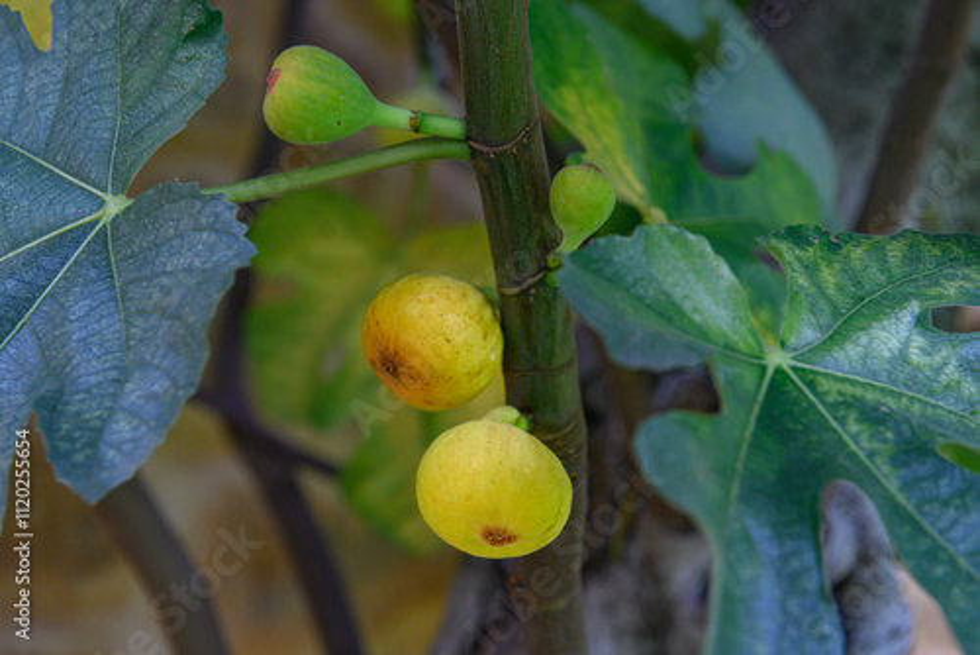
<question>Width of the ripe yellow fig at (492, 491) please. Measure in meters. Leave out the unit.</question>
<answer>0.038</answer>
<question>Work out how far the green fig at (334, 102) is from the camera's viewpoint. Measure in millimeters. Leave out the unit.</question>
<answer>371</answer>
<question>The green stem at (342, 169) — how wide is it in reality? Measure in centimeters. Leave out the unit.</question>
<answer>0.5</answer>
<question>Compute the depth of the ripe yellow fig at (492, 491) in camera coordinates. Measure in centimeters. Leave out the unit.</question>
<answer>34.4</answer>
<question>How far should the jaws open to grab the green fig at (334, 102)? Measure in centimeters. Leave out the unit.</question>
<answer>2.1</answer>
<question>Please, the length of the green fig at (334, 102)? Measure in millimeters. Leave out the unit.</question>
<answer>53</answer>
